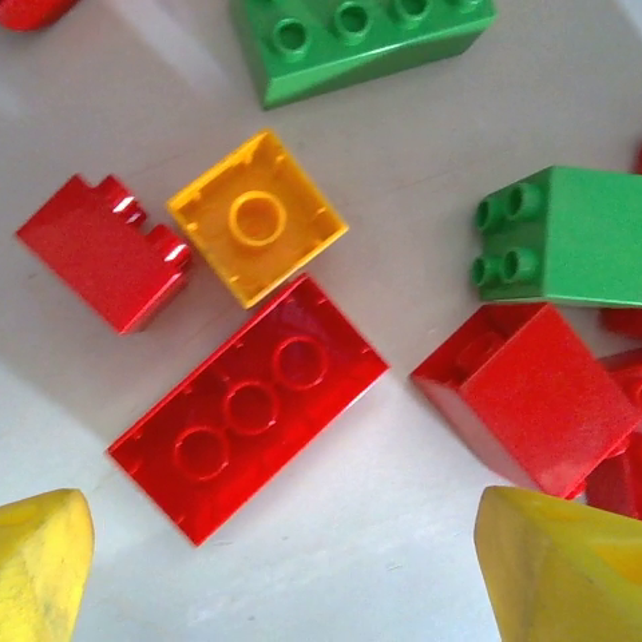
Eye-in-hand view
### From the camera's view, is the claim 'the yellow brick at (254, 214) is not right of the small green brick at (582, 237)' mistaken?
no

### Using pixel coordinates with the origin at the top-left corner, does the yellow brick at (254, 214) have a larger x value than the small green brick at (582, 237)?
no

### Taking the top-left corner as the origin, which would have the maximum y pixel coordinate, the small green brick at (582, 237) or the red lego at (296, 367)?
the red lego

